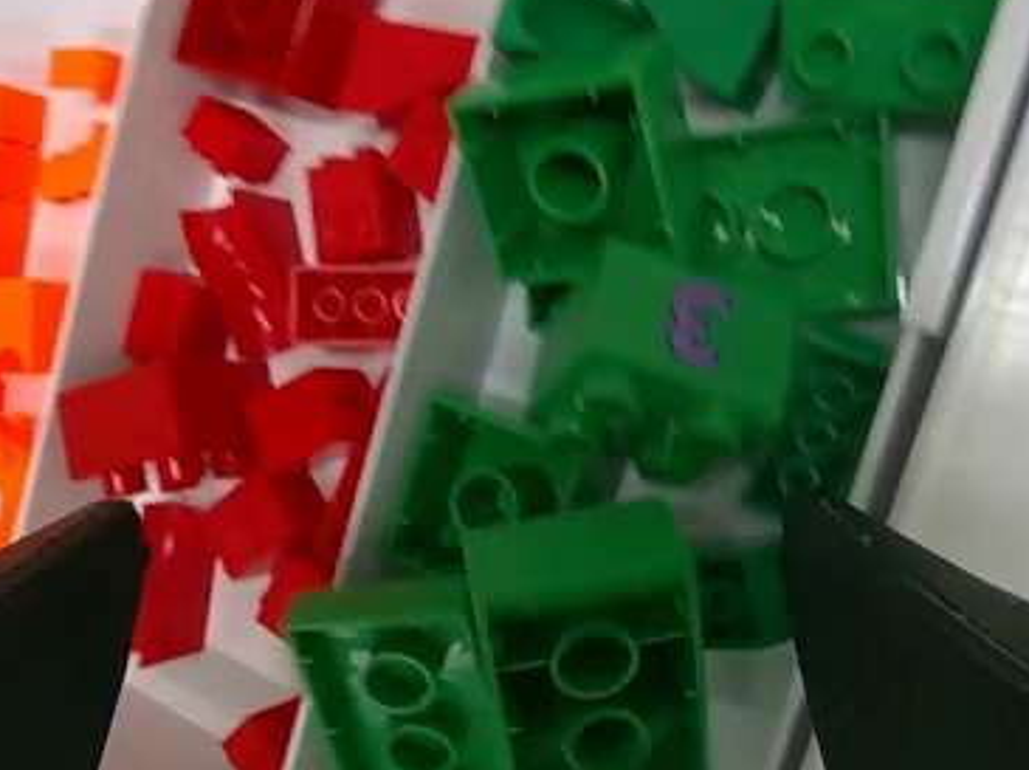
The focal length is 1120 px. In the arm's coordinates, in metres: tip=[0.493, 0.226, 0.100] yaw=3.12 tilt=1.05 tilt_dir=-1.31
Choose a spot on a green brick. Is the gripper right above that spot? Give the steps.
Green brick: pixel (396, 669)
Going straight down, the gripper lands at: (555, 514)
Gap right in the picture ≈ -0.029 m
Gap up in the picture ≈ -0.027 m
Picture right, in the arm's axes = (cos(yaw), sin(yaw)) = (cos(3.12), sin(3.12)) = (-1.000, 0.022)
Picture up, in the arm's axes = (-sin(yaw), cos(yaw)) = (-0.022, -1.000)
Move = gap right × picture right + gap up × picture up = -0.029 × (-1.000, 0.022) + (-0.027) × (-0.022, -1.000) = (0.030, 0.026) m
Goal = tip + move = (0.493, 0.226) + (0.030, 0.026) = (0.523, 0.252) m
Length of the move = √(0.030² + 0.026²) = 0.040 m
Lined up (within 0.02 m)? 0.040 ≥ 0.02, so no
